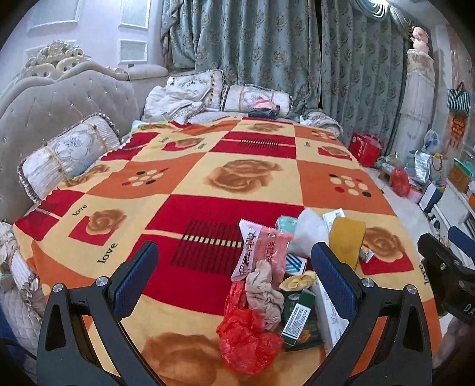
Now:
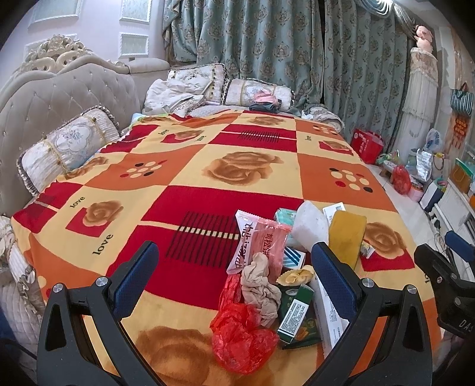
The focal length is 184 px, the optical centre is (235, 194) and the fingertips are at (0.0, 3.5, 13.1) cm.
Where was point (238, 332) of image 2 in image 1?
[244, 336]
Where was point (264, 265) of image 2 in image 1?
[267, 272]
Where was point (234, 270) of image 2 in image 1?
[238, 277]
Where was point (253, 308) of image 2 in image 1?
[258, 313]
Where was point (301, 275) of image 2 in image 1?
[303, 280]
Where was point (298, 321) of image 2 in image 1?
[300, 324]
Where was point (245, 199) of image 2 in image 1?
[247, 207]
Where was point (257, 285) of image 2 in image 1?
[261, 291]
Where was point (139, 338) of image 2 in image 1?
[147, 343]
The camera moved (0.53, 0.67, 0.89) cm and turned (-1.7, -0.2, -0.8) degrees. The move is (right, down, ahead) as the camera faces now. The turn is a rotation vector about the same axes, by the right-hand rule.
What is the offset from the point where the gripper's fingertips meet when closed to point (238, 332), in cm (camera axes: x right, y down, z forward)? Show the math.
Same point in image 1: (244, 336)
Lens distortion: too large to triangulate
Depth ~ 14.0 cm
Right of the camera ~ 0.3 cm
Down from the camera ~ 13.4 cm
From the fingertips = (right, down, depth) - fingertips = (0.3, 13.4, 14.0) - (0.0, 3.5, 13.1) = (0.3, 9.9, 0.9) cm
Between the fingers? no
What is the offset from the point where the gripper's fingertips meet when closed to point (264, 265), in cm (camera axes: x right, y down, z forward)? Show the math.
Same point in image 1: (267, 272)
Lens distortion: small
With the camera's turn undone = (267, 272) rotated by (1.7, 0.2, 0.8) degrees = (266, 266)
Disparity in x = 266 - 264 = 2 px, too small to triangulate
Depth ~ 20.7 cm
Right of the camera ~ 3.5 cm
Down from the camera ~ 8.6 cm
From the fingertips = (right, down, depth) - fingertips = (3.5, 8.6, 20.7) - (0.0, 3.5, 13.1) = (3.5, 5.1, 7.6) cm
Between the fingers? no
